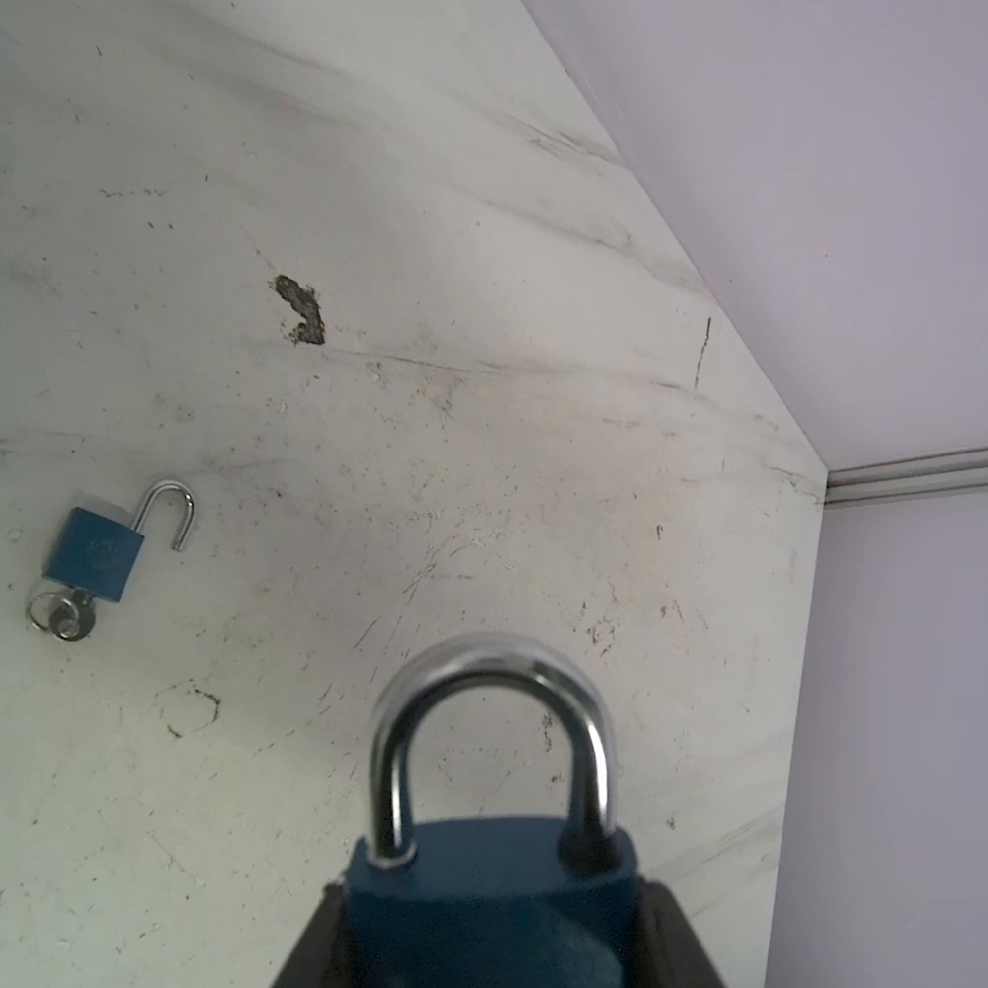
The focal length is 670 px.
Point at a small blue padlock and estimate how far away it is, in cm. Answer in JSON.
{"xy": [493, 905], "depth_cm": 8.2}
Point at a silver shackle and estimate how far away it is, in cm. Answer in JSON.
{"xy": [467, 662], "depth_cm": 8.8}
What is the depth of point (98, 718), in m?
0.24
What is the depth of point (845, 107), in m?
0.45
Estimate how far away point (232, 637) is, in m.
0.27
